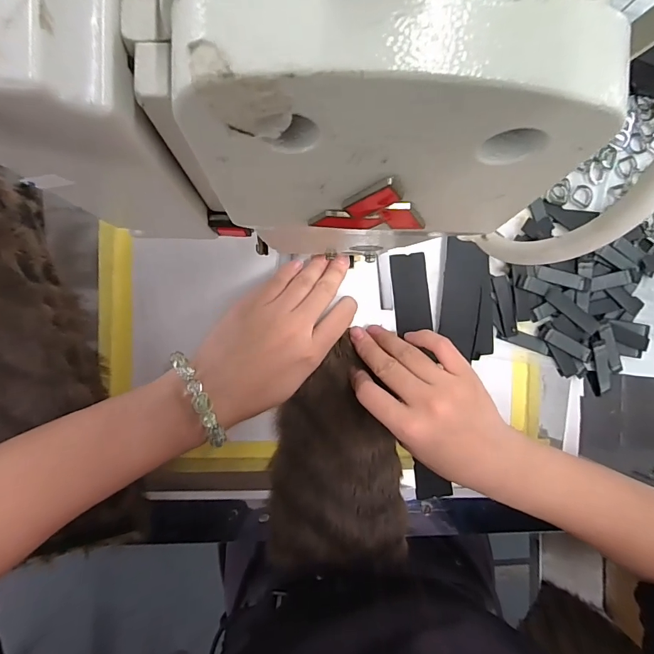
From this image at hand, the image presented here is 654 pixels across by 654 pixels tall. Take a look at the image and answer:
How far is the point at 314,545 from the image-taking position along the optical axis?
312 millimetres

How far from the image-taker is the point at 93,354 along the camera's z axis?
0.31m

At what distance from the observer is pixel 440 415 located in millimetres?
263

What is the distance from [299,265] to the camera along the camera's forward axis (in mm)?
306

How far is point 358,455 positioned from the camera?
0.30 metres

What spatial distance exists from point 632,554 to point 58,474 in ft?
1.22

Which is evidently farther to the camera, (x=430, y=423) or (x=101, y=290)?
(x=101, y=290)

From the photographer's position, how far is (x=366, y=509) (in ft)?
1.00

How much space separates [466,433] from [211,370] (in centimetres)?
17.2

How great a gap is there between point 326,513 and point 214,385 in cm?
13.8

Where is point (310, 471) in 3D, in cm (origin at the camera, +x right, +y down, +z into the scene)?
(-1.3, 11.0, 30.5)

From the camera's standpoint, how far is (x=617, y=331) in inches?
13.44

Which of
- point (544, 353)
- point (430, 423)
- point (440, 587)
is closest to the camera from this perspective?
point (430, 423)

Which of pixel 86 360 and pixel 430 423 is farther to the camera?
pixel 86 360

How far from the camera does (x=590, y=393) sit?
0.35 metres

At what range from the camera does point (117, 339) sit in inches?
12.26

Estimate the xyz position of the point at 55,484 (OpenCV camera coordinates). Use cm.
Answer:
(-15.3, 8.9, 22.6)

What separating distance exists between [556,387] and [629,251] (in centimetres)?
12.9

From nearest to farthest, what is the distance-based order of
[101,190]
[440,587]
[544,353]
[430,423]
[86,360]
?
[101,190] < [430,423] < [86,360] < [544,353] < [440,587]

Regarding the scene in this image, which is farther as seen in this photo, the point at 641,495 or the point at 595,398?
the point at 595,398

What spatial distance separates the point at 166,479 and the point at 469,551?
1.236ft

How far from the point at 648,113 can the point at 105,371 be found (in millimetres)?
501

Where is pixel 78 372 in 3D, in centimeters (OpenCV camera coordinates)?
(-17.7, 3.2, 28.5)
